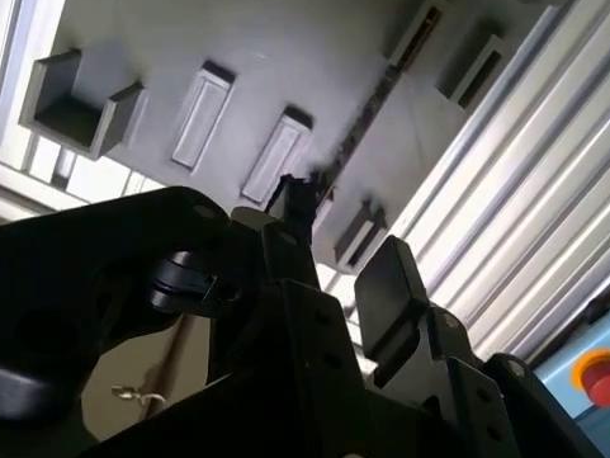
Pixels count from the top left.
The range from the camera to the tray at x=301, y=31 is 25.5 centimeters.
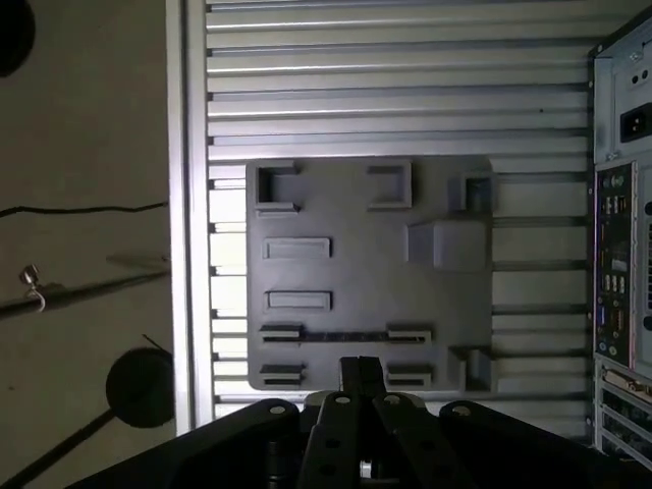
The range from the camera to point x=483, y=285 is 35.4 centimeters.
